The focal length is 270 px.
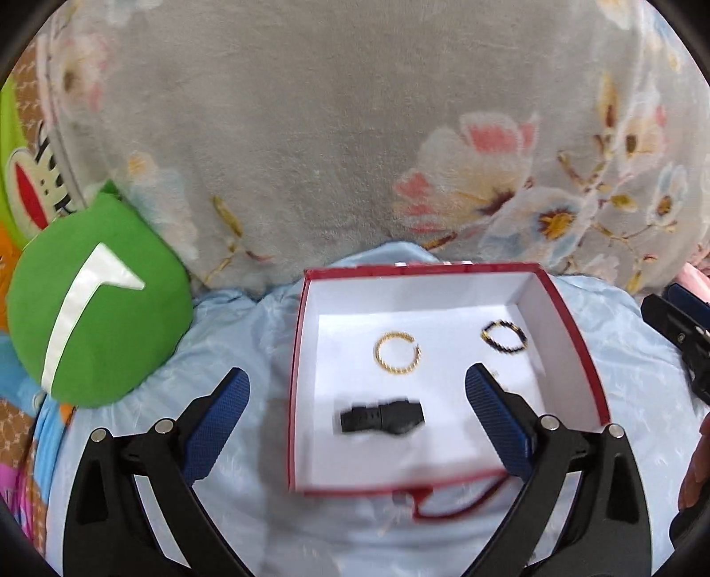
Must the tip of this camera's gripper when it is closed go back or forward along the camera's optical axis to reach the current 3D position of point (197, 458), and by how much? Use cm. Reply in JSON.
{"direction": "back", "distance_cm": 6.9}

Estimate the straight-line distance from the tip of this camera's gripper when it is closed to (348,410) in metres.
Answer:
0.17

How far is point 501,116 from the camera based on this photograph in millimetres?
218

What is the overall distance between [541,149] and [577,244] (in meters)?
0.23

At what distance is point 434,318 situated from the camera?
382 millimetres

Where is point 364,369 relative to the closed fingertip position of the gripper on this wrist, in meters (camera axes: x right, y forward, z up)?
(0.012, 0.204, -0.066)

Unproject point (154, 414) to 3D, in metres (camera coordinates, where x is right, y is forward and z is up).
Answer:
(-0.278, 0.273, -0.174)

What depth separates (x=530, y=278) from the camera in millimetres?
345

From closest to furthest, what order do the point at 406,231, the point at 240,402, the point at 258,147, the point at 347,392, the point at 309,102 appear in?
the point at 240,402
the point at 309,102
the point at 258,147
the point at 347,392
the point at 406,231

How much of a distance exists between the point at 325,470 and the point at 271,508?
0.254 feet

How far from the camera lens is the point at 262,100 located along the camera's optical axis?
0.21m

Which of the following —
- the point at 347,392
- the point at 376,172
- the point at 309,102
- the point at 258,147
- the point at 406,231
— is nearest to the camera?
the point at 309,102

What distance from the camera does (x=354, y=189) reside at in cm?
31.2

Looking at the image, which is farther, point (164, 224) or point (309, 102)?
point (164, 224)

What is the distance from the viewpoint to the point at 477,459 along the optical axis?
9.65 inches

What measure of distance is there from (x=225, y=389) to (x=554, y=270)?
54.4 cm

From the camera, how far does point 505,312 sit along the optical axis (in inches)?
14.95

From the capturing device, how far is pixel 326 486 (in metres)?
0.24

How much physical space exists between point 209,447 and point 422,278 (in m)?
0.31

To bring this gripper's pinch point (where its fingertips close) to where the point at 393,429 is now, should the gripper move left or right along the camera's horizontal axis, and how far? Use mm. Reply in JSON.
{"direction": "right", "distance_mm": 42}

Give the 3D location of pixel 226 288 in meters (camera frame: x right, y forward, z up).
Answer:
(-0.221, 0.434, 0.001)

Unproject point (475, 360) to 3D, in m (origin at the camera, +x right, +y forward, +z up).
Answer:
(0.162, 0.332, -0.096)

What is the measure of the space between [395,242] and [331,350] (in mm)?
174

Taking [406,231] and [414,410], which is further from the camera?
[406,231]

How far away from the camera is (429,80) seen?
0.20 m

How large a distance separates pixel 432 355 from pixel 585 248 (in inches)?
14.44
